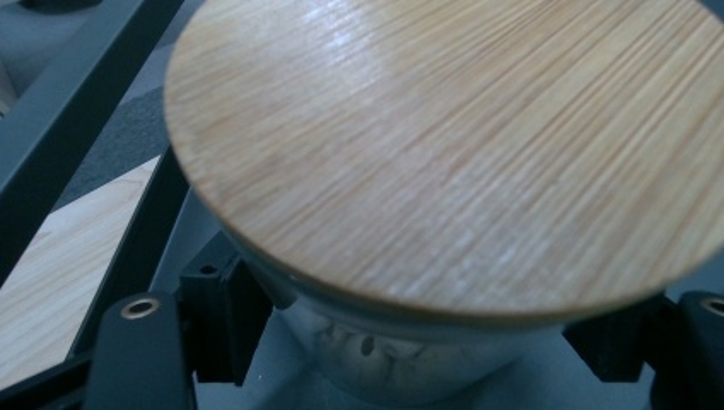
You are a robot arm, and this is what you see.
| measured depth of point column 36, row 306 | 22.7 cm. |
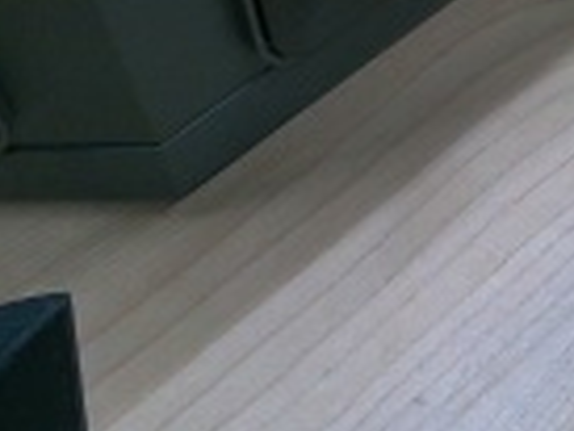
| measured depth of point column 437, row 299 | 21.0 cm. |
